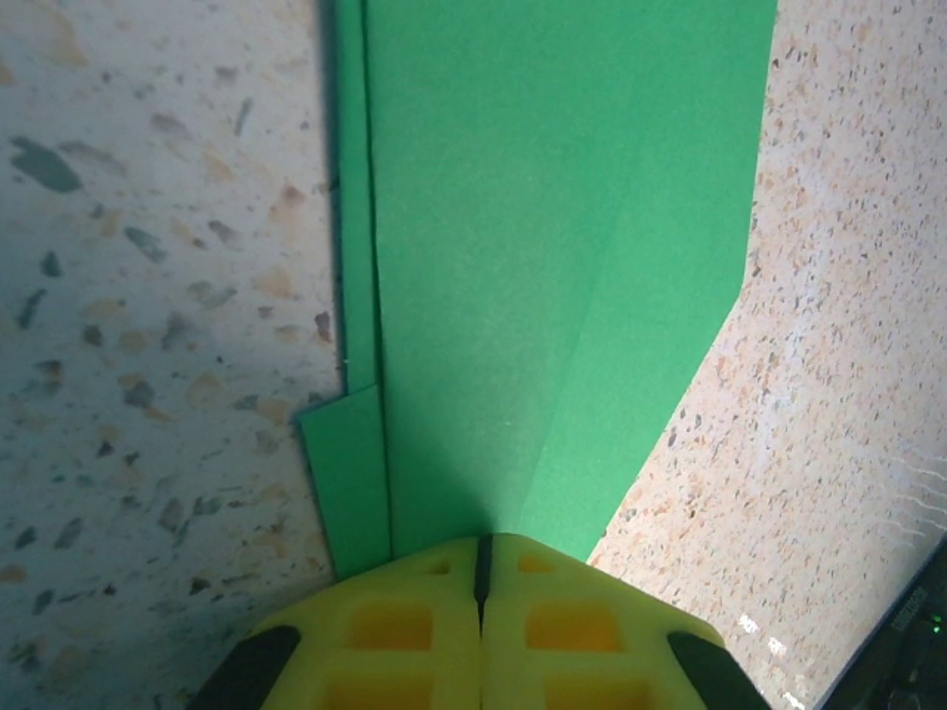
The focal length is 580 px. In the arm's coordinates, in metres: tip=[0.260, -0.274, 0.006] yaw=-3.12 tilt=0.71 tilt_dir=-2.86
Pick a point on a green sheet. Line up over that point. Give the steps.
Green sheet: at (551, 154)
Where the gripper would land: (476, 561)
Offset right in the image: about 0.013 m
Offset up in the image: about 0.063 m
Image right, in the arm's axes = (cos(yaw), sin(yaw)) = (cos(-3.12), sin(-3.12)) = (-1.000, -0.022)
Image up, in the arm's axes = (-sin(yaw), cos(yaw)) = (0.022, -1.000)
Move = offset right * image right + offset up * image up = 0.013 * (-1.000, -0.022) + 0.063 * (0.022, -1.000) = (-0.012, -0.063) m
New position = tip + move = (0.260, -0.274) + (-0.012, -0.063) = (0.248, -0.337) m
Distance to move = sqrt((-0.012)^2 + (-0.063)^2) = 0.064 m
Already lined up (within 0.02 m)? 0.064 >= 0.02, so no
